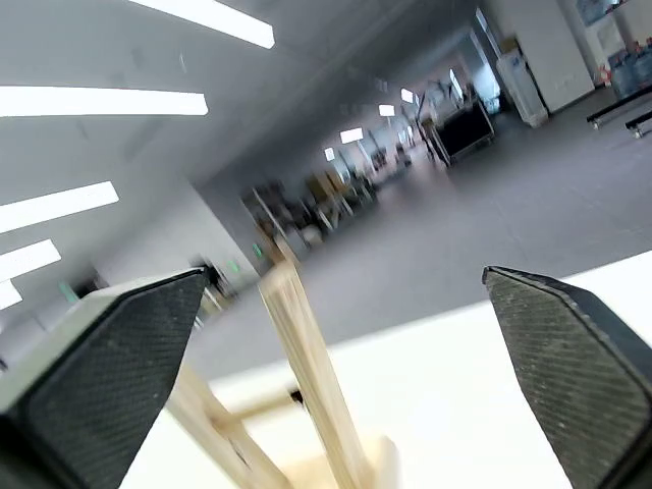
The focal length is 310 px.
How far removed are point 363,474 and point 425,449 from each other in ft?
0.227

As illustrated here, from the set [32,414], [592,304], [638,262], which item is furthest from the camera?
[638,262]

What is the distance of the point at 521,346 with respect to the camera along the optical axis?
84 millimetres

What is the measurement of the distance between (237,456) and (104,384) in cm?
27.7

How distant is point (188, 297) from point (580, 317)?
3.67 inches

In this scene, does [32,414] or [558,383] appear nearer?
[32,414]

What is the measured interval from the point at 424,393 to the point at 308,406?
0.185 m

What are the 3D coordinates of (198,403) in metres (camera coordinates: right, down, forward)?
(-0.117, 0.122, 0.262)

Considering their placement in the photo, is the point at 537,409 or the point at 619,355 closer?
the point at 619,355

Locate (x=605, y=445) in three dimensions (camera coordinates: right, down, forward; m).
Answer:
(0.055, 0.038, 0.062)

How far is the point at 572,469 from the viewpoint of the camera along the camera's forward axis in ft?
0.232

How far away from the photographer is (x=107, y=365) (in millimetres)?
53

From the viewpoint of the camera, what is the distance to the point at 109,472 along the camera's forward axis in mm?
53

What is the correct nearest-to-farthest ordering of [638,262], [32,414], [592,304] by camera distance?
[32,414] → [592,304] → [638,262]

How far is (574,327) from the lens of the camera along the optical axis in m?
0.066

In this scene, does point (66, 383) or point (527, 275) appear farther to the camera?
point (527, 275)

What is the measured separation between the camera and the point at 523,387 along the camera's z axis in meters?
0.086

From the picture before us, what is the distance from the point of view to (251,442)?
11.32 inches

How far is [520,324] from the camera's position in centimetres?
8.4

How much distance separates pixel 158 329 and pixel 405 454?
0.329m

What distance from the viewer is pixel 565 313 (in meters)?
0.068

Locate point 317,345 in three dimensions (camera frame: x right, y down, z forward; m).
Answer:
(-0.016, 0.073, 0.262)

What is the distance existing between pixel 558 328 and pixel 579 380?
0.011 metres
